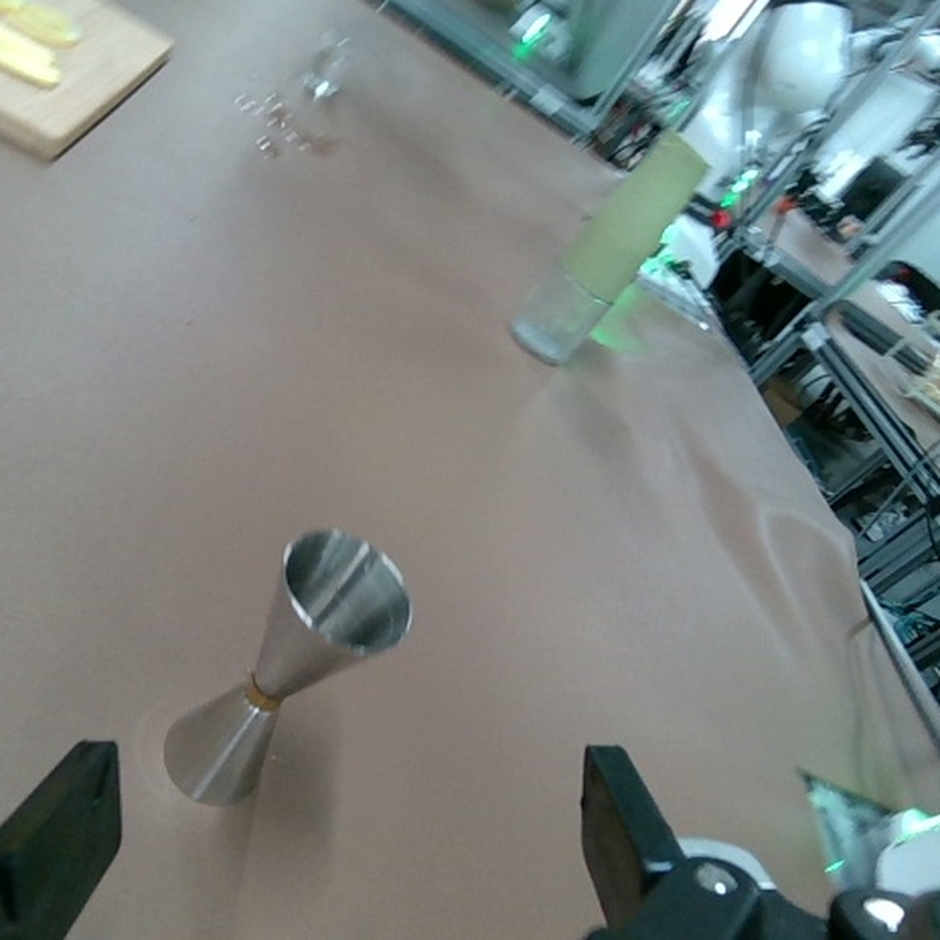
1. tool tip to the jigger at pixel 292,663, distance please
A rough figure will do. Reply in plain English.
The gap between the jaw tips and the jigger at pixel 292,663 is about 0.10 m.
